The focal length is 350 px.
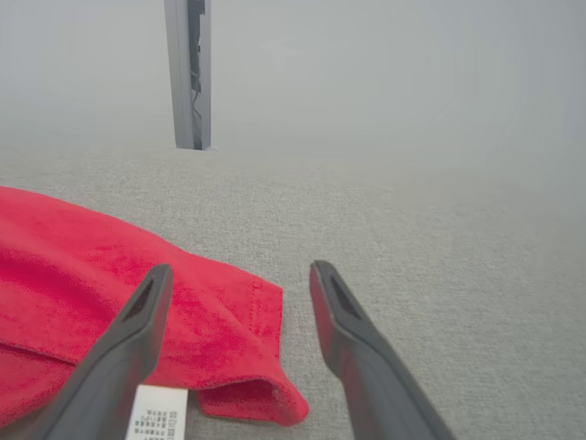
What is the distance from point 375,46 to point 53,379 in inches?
24.13

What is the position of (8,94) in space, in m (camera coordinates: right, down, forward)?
(-0.499, -0.224, 0.546)

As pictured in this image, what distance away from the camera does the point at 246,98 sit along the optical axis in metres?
0.607

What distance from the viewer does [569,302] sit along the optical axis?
0.240 m

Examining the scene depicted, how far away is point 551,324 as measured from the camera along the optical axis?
0.736ft

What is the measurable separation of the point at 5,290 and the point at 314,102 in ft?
1.841

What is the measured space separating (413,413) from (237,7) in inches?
23.88

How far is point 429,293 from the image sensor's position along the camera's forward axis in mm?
235

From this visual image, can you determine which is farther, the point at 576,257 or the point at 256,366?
the point at 576,257

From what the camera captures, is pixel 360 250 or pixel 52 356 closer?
pixel 52 356

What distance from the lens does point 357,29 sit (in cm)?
57.0

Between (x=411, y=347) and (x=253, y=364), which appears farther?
(x=411, y=347)

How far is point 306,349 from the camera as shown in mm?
183

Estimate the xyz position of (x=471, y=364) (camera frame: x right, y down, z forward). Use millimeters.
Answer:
(94, 77, 196)

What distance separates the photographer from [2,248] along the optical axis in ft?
0.467

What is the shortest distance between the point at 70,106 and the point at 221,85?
272mm

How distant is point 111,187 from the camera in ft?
0.917

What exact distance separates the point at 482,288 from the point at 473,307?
0.86 inches

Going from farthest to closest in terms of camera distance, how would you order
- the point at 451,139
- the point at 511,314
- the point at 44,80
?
the point at 451,139
the point at 44,80
the point at 511,314

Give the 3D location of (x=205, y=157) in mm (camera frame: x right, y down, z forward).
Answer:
(-93, -66, 360)

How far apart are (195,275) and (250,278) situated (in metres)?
0.032

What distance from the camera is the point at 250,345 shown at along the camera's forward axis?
14.1cm

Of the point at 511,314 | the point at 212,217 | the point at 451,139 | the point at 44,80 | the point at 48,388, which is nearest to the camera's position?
the point at 48,388
